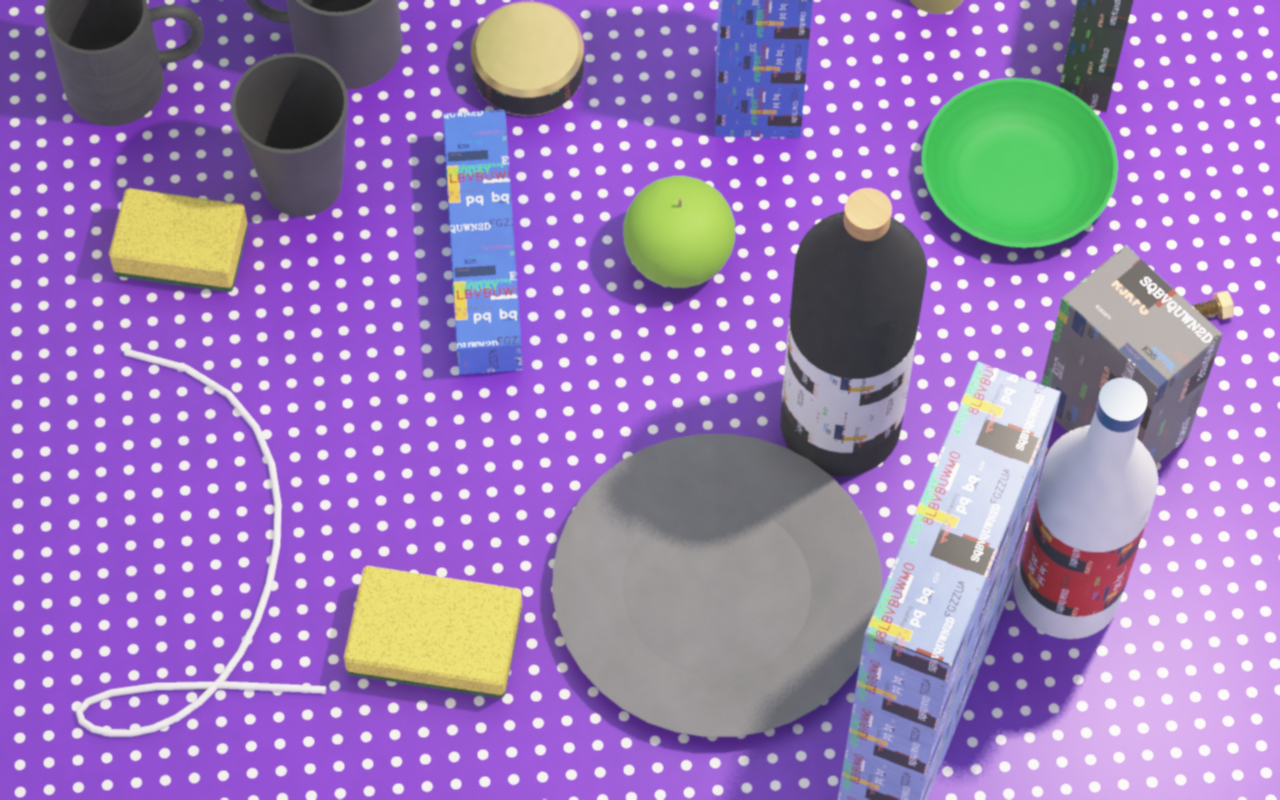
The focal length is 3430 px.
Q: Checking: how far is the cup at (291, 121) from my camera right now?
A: That's 255 cm.
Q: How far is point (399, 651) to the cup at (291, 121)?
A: It's about 43 cm.
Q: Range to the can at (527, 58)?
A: I'd estimate 258 cm.
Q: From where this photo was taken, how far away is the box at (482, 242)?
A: The box at (482, 242) sits about 250 cm away.
